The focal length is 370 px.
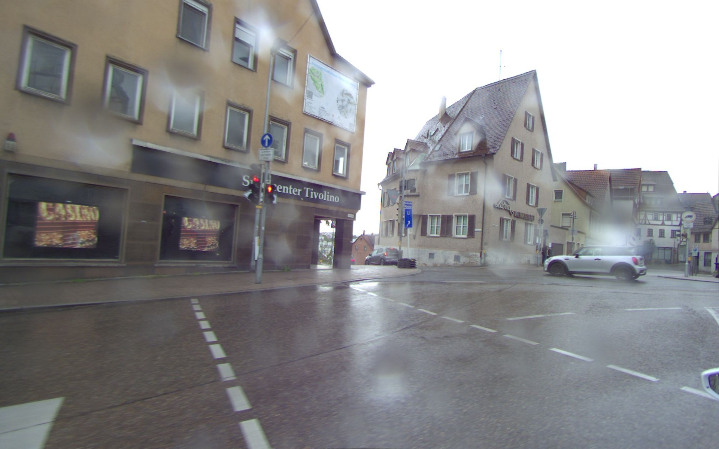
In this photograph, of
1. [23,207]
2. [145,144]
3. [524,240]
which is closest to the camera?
[23,207]

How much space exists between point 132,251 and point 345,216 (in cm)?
913

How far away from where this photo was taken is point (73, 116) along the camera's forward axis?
9.81m

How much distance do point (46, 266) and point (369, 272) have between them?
30.1ft

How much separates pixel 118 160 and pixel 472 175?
23424 millimetres

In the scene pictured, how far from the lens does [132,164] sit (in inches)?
427

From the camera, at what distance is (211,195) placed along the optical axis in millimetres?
12737

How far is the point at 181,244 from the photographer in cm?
1219

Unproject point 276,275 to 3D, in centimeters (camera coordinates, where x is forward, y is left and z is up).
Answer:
(1188, 275, -149)

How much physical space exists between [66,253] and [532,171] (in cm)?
3194

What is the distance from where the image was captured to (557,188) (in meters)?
43.5

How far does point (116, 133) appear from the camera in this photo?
415 inches

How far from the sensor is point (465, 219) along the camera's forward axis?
1116 inches

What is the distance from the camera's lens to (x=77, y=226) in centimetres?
1010

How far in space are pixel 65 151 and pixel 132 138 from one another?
1.63 m

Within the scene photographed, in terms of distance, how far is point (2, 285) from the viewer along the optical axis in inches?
346

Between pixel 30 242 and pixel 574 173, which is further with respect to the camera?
pixel 574 173

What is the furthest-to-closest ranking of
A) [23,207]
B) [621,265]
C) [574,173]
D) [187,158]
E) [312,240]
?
1. [574,173]
2. [312,240]
3. [621,265]
4. [187,158]
5. [23,207]

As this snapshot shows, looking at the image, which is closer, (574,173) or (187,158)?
(187,158)

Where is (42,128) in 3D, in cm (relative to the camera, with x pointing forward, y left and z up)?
(936, 813, 242)

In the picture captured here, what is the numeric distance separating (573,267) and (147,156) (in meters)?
17.2

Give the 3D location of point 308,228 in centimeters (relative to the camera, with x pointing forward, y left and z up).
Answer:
(1595, 233, -4)

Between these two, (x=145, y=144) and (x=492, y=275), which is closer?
(x=145, y=144)
